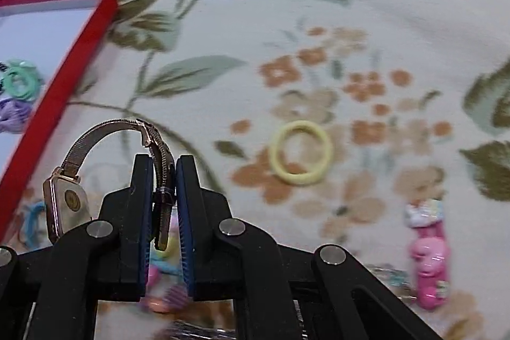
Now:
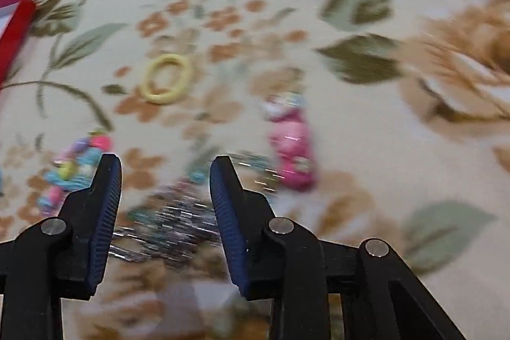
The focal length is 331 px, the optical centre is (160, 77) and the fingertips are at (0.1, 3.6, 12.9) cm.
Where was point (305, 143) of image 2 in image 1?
[445, 264]
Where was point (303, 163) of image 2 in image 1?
[443, 287]
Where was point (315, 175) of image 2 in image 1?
[448, 299]
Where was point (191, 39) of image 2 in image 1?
[330, 105]
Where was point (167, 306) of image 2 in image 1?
out of view
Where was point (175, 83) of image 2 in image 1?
[312, 161]
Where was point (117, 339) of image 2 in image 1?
out of view
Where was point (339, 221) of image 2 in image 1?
out of view
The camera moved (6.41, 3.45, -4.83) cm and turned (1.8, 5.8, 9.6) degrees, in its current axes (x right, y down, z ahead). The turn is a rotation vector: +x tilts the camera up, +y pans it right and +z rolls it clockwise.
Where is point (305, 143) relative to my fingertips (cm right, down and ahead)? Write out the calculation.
Same point in image 1: (445, 264)
Lens distortion: too large to triangulate
Estimated depth ≈ 15.0 cm
Right of the camera ≈ 7.2 cm
Down from the camera ≈ 3.3 cm
Offset = (right, down, depth) - fingertips = (7.2, 3.3, 15.0) - (0.1, 3.6, 12.9) = (7.1, -0.3, 2.1) cm
If I closed now, would that point be between the fingertips? no
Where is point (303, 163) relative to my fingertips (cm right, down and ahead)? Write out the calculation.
Same point in image 1: (443, 287)
Lens distortion: too large to triangulate
Estimated depth ≈ 14.1 cm
Right of the camera ≈ 6.7 cm
Down from the camera ≈ 4.0 cm
Offset = (right, down, depth) - fingertips = (6.7, 4.0, 14.1) - (0.1, 3.6, 12.9) = (6.6, 0.4, 1.2) cm
If I closed now, would that point be between the fingertips? no
